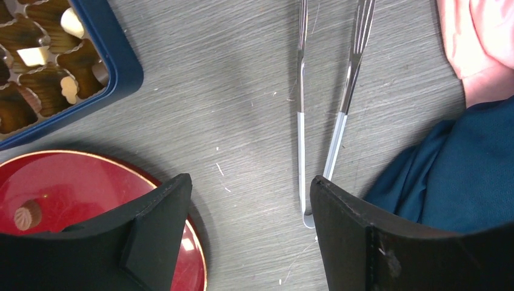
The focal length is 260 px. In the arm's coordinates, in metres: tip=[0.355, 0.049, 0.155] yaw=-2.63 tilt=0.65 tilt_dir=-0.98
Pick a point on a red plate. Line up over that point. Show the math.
Red plate: at (79, 184)
Spot straight below the gripper: (258, 136)
Error right in the picture ≈ -0.213 m
Error up in the picture ≈ -0.061 m
Picture right, in the arm's axes = (cos(yaw), sin(yaw)) = (cos(-2.63), sin(-2.63)) = (-0.872, -0.490)
Picture up, in the arm's axes = (-sin(yaw), cos(yaw)) = (0.490, -0.872)
Move = error right × picture right + error up × picture up = -0.213 × (-0.872, -0.490) + (-0.061) × (0.490, -0.872) = (0.156, 0.158) m
Target = tip + move = (0.355, 0.049) + (0.156, 0.158) = (0.511, 0.207) m
Distance to move = √(0.156² + 0.158²) = 0.222 m
Lined up already (within 0.02 m)? 0.222 ≥ 0.02, so no
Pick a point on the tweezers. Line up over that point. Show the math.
Tweezers: at (363, 19)
Spot straight below the gripper: (258, 136)
Error right in the picture ≈ 0.103 m
Error up in the picture ≈ 0.118 m
Picture right, in the arm's axes = (cos(yaw), sin(yaw)) = (cos(-2.63), sin(-2.63)) = (-0.872, -0.490)
Picture up, in the arm's axes = (-sin(yaw), cos(yaw)) = (0.490, -0.872)
Move = error right × picture right + error up × picture up = 0.103 × (-0.872, -0.490) + 0.118 × (0.490, -0.872) = (-0.032, -0.153) m
Target = tip + move = (0.355, 0.049) + (-0.032, -0.153) = (0.323, -0.104) m
Distance to move = √((-0.032)² + (-0.153)²) = 0.156 m
Lined up already (within 0.02 m)? 0.156 ≥ 0.02, so no
